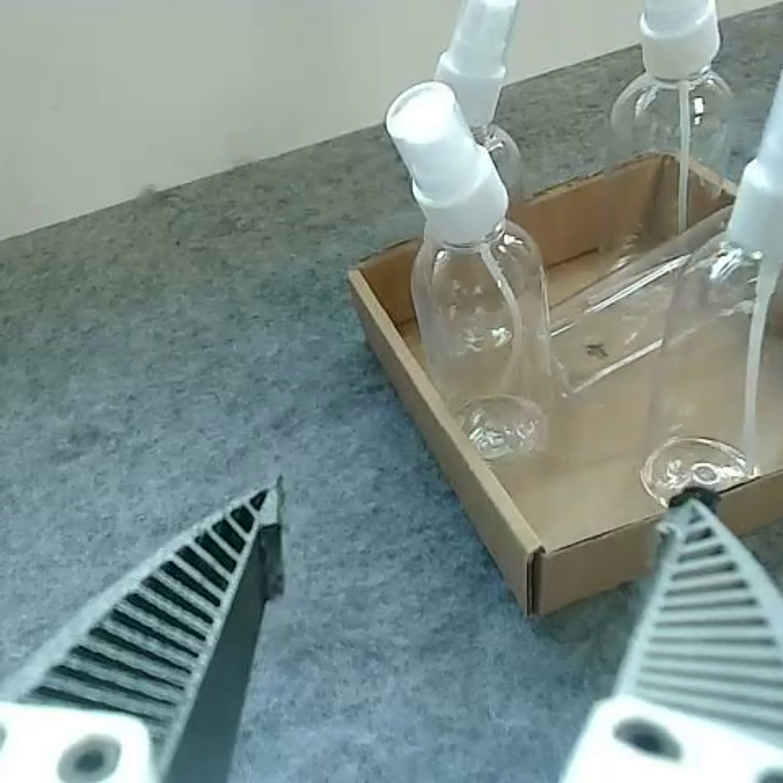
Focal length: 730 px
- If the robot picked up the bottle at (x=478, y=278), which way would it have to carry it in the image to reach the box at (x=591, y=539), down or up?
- down
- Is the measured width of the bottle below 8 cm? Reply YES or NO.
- YES
